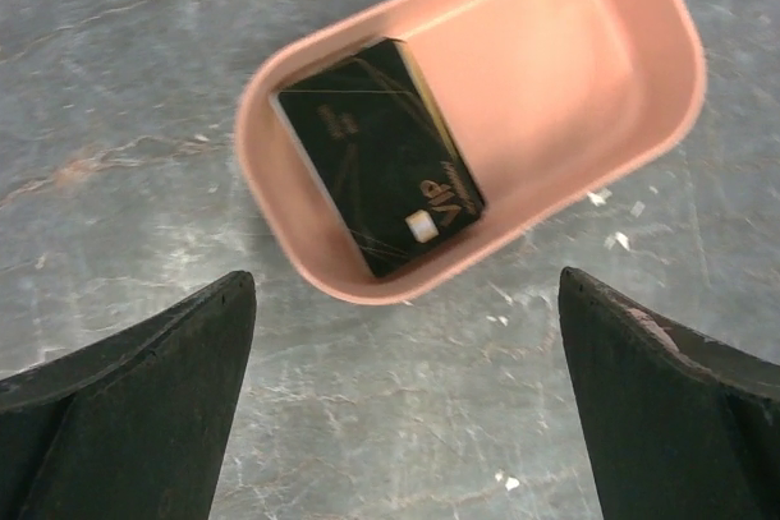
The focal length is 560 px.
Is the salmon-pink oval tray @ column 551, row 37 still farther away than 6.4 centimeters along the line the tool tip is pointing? yep
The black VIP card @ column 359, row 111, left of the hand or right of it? left
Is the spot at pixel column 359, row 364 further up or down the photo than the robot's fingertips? down
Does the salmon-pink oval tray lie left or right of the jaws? right
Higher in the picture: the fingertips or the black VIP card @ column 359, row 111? the black VIP card @ column 359, row 111
